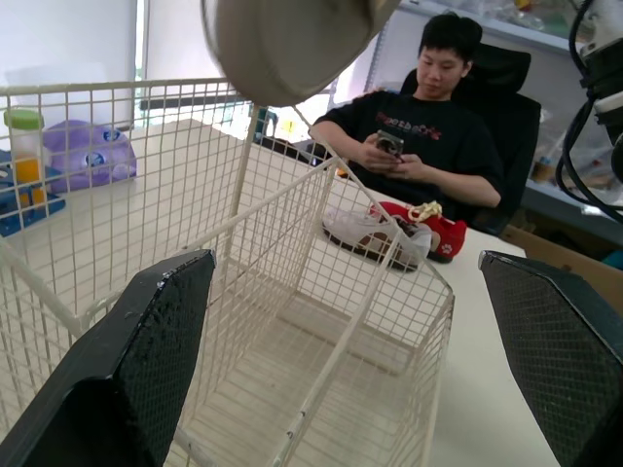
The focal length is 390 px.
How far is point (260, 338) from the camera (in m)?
0.37
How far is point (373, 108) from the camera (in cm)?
131.1
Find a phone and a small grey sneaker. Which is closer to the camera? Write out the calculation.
Phone: pixel (387, 143), depth ~ 104.4 cm
Small grey sneaker: pixel (364, 233), depth ~ 55.3 cm
Depths: 55.3 < 104.4
Answer: small grey sneaker
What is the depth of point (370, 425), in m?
0.33
